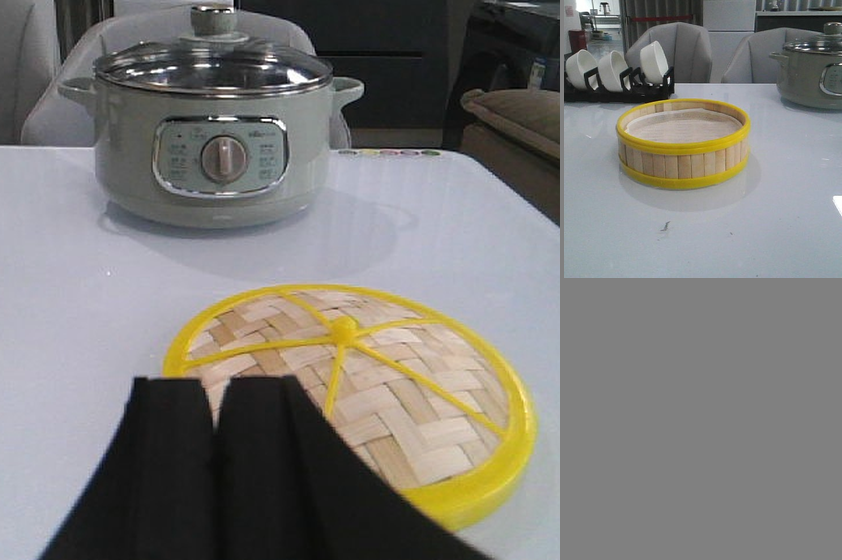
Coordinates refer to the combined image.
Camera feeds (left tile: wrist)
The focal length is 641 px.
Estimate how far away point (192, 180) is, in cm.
56.6
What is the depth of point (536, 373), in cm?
43.4
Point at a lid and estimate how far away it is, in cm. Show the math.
Location: (370, 384)
Opposite edges: (209, 308), (529, 461)
Size in the image = sqrt((529 - 209)^2 + (461 - 308)^2) = 355 px
Real size: about 21.7 cm
Depth = focal length * real size / size in the image = 641 * 21.7 / 355 = 39.2 cm
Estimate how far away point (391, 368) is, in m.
0.37
